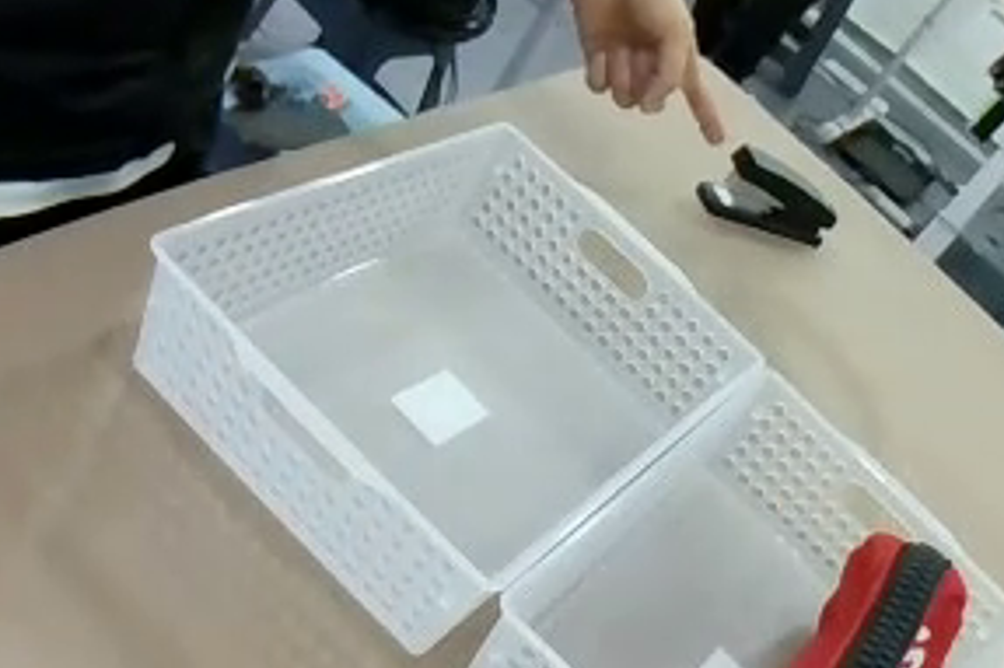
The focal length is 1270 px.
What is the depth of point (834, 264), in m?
1.017
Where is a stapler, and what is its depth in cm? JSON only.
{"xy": [764, 197], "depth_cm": 100.8}
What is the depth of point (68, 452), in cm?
51.6
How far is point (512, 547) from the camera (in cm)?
62.1
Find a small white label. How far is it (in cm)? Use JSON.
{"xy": [442, 407], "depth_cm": 65.7}
